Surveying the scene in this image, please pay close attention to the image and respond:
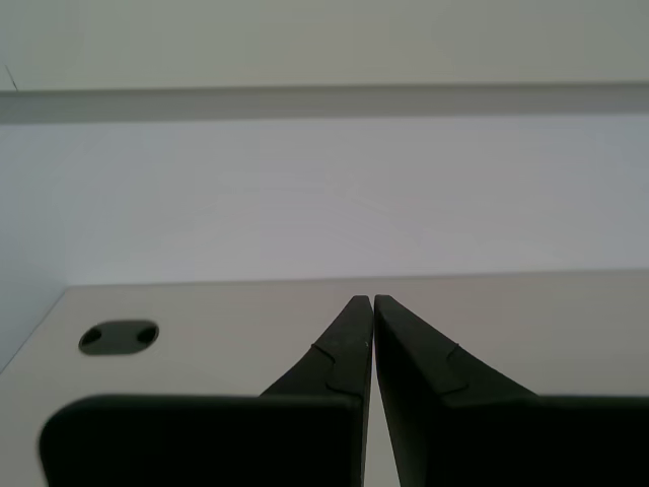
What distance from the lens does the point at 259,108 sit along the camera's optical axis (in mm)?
452

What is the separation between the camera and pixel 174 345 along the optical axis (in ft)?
1.626

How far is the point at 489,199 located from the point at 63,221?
56.8 cm

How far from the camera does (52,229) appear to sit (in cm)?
52.6

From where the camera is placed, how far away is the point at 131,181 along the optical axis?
49.2 centimetres

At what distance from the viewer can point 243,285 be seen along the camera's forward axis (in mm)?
595

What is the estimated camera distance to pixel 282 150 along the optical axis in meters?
0.479

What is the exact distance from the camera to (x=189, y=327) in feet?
1.721

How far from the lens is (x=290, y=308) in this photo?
0.555m

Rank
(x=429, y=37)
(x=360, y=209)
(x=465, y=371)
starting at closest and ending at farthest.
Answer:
(x=465, y=371) < (x=429, y=37) < (x=360, y=209)

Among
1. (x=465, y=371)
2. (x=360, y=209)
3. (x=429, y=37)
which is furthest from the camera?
(x=360, y=209)

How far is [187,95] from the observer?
44.4 centimetres

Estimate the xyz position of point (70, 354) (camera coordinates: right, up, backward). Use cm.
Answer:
(-31.6, -13.6, -48.3)

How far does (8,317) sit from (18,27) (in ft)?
1.356

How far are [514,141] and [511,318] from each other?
232mm

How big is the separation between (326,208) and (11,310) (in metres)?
0.485

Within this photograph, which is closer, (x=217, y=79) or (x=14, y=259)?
(x=217, y=79)

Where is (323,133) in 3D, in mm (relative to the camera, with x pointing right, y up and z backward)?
(-3, 132, -469)

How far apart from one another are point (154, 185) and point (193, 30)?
201 millimetres

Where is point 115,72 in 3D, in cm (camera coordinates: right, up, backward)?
(-20.9, 16.9, -38.6)

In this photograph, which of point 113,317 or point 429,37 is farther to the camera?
point 113,317

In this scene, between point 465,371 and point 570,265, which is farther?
point 570,265

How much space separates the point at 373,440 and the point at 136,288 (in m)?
0.408
